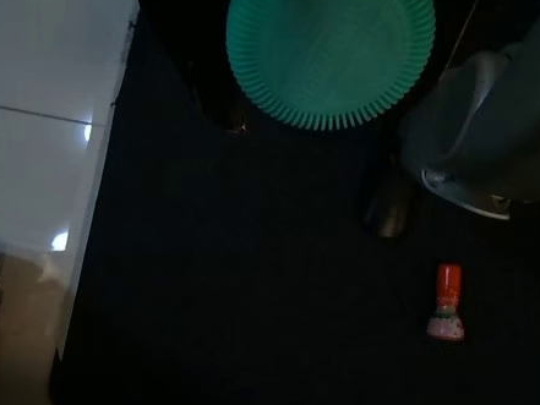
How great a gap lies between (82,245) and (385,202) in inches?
14.92

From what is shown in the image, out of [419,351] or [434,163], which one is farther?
[419,351]

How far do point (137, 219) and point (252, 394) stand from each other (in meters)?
0.255

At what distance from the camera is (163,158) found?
60.0 cm

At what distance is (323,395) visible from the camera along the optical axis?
1.917 feet

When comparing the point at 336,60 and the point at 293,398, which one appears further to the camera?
the point at 293,398

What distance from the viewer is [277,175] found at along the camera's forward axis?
0.599 metres

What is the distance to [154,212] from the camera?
601 mm

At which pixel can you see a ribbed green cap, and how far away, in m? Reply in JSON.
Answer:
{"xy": [331, 18], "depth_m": 0.065}

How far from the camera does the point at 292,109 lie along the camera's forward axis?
0.251ft

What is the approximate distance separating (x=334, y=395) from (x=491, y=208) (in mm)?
282

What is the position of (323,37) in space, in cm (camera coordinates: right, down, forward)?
(0.8, -2.3, 6.7)

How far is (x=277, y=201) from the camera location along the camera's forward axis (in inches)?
23.49

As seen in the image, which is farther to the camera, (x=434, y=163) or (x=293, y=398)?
(x=293, y=398)

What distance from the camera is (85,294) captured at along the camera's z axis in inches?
23.98

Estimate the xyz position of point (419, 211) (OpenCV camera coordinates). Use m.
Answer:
(0.180, 0.010, 0.589)

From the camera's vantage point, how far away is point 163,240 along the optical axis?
0.600m

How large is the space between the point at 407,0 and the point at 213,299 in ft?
1.821
